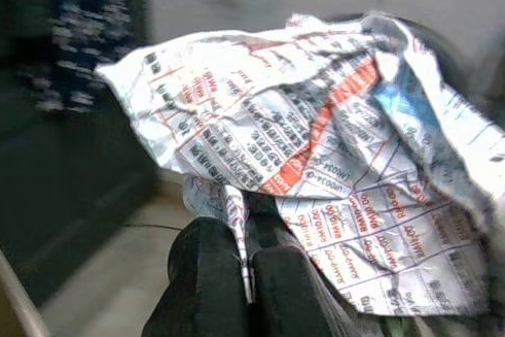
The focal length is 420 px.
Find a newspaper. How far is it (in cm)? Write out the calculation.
Position in the image: (335, 120)
Opposite edges: (156, 45), (494, 229)
Apparent size = √((494 - 156)² + (229 - 45)²) = 385 px
Actual size ≈ 8.9 cm
Depth = focal length × actual size / apparent size = 420 × 8.9 / 385 = 9.7 cm
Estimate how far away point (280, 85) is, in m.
0.094
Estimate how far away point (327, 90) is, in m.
0.099
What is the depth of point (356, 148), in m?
0.104
